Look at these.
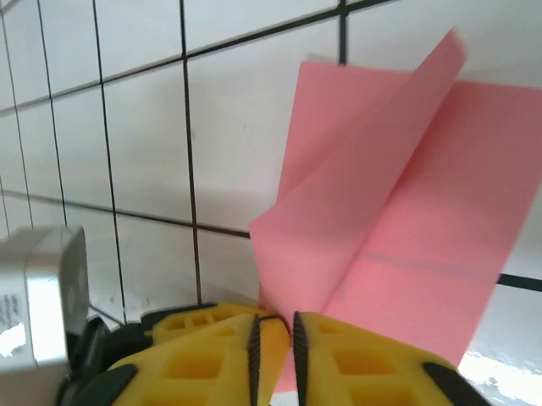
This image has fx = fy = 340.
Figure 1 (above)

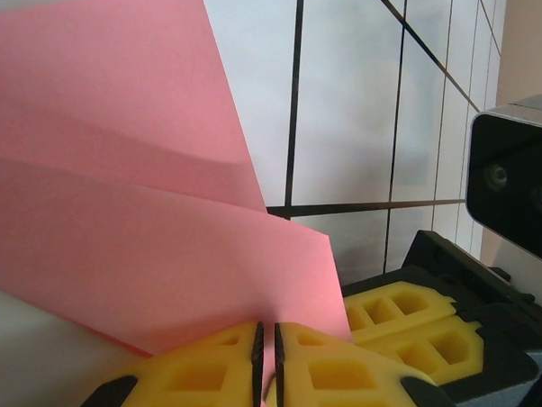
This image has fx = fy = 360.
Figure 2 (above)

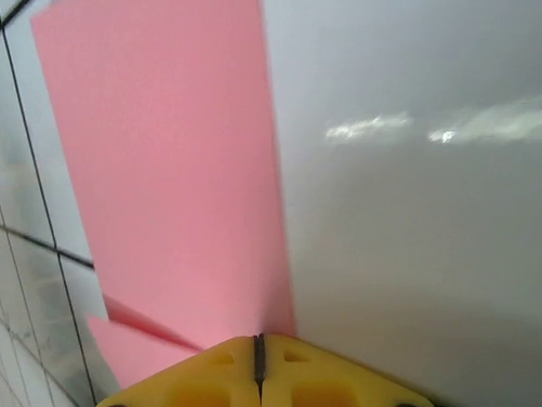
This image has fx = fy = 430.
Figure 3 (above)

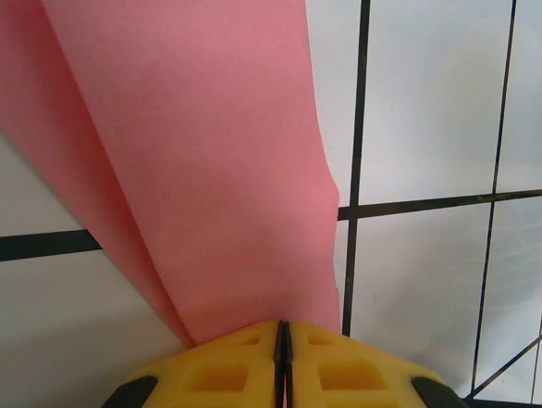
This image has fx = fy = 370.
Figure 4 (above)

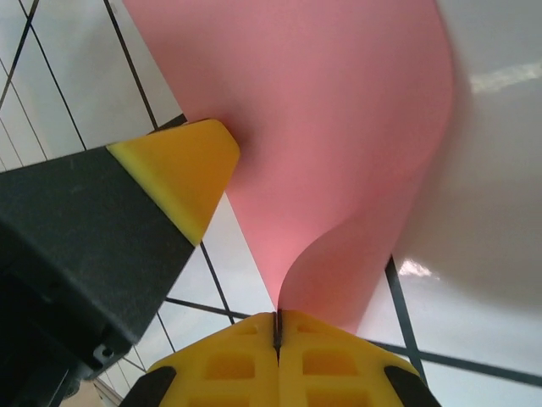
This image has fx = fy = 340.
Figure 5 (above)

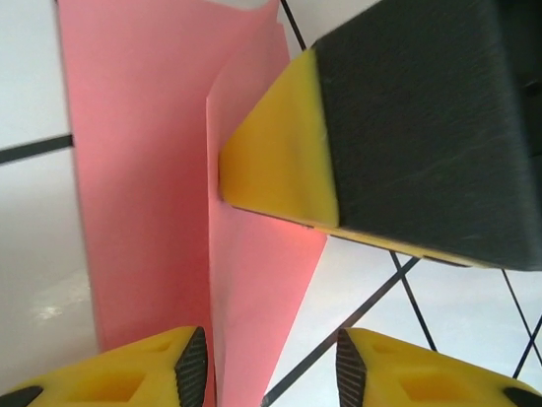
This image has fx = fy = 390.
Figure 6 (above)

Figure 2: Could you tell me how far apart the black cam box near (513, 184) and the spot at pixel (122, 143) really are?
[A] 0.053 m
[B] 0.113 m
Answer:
[B] 0.113 m
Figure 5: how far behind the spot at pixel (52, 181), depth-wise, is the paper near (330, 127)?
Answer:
0.021 m
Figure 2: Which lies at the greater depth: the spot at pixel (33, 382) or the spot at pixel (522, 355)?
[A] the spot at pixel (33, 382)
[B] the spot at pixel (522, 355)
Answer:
[B] the spot at pixel (522, 355)
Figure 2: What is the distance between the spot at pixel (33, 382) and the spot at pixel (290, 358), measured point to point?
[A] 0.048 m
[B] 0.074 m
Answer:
[A] 0.048 m
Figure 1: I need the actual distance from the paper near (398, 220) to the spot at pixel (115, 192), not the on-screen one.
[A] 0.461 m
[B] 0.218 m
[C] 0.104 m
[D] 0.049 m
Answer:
[B] 0.218 m
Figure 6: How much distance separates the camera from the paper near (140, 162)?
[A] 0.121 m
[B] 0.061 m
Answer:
[A] 0.121 m
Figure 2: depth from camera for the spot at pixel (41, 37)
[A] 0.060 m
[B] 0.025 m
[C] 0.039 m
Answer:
[A] 0.060 m
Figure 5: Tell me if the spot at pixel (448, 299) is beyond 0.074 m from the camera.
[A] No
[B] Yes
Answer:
[B] Yes
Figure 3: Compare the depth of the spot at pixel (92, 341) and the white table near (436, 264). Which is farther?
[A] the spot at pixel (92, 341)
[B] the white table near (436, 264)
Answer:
[A] the spot at pixel (92, 341)
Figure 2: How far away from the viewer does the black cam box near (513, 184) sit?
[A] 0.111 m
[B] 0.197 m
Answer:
[A] 0.111 m
